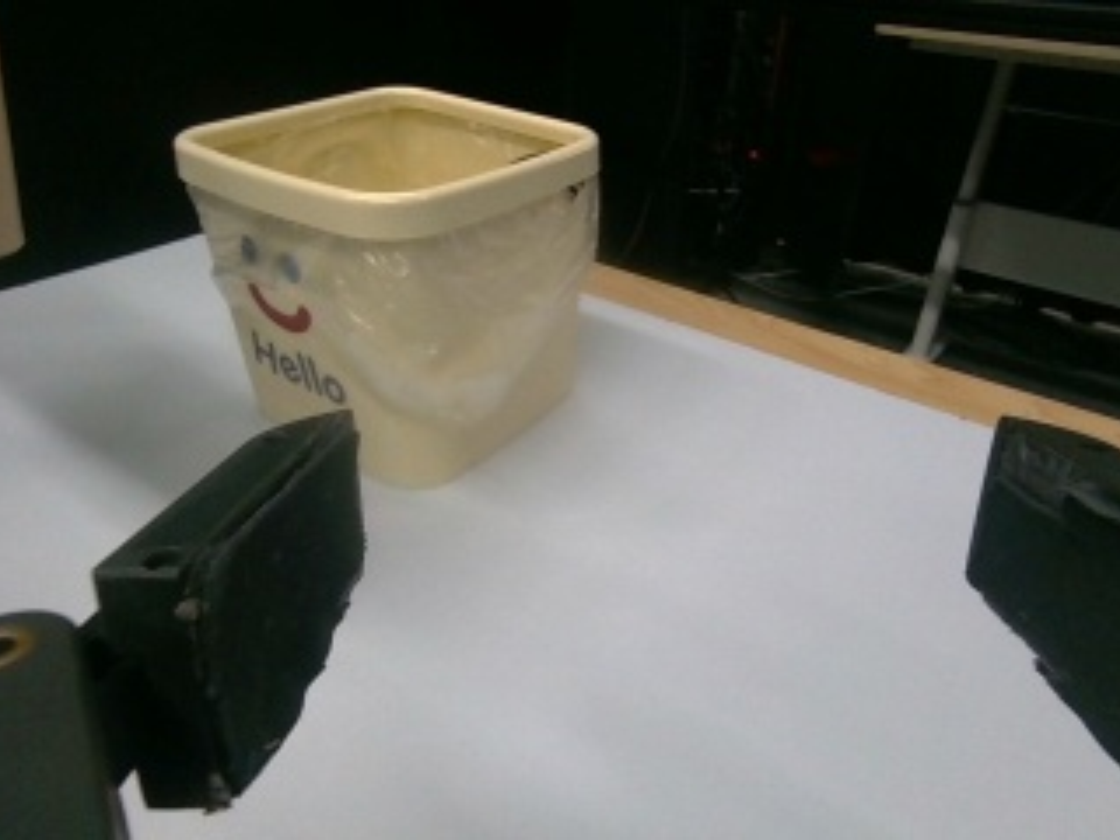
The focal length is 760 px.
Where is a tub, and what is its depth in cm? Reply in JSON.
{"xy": [393, 285], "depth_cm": 30.9}
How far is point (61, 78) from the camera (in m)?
0.714
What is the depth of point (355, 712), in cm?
27.0
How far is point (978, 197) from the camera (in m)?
1.708
